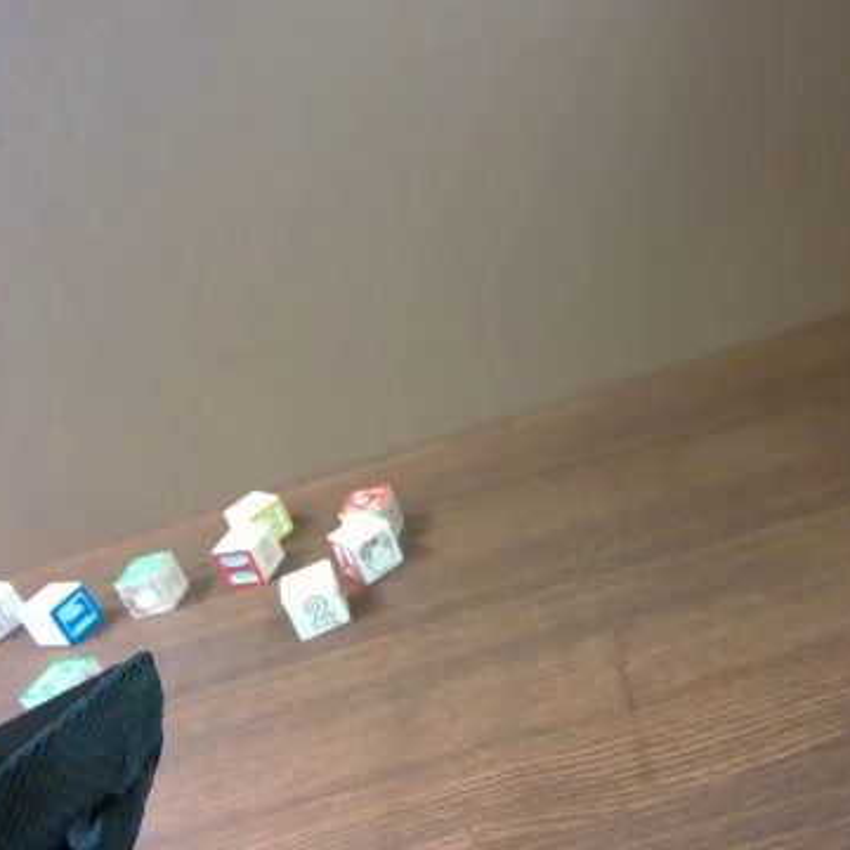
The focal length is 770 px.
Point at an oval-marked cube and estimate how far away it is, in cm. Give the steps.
Location: (62, 615)
Endpoints: (43, 591), (80, 640)
Size in the image = sqrt((80 - 43)**2 + (640 - 591)**2) = 61 px
Real size ~ 4.1 cm
Depth = focal length * real size / size in the image = 770 * 4.1 / 61 = 51.8 cm
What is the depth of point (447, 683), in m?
0.375
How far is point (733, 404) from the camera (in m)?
0.551
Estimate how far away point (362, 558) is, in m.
0.465
